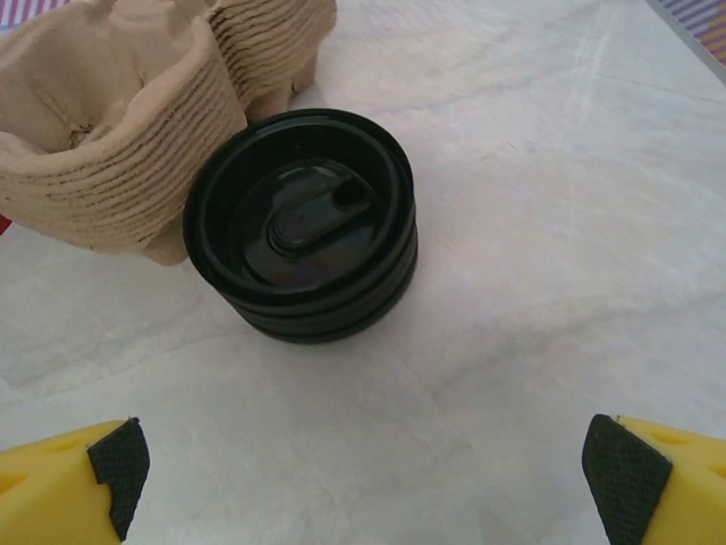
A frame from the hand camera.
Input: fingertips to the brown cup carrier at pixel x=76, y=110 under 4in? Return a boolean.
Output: false
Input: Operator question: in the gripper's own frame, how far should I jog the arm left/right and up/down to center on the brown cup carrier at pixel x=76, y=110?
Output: 5.4in left, then 1.9in up
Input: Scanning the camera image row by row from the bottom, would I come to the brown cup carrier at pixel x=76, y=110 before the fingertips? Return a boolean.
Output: false
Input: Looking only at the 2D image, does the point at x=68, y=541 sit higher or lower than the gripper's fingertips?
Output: lower
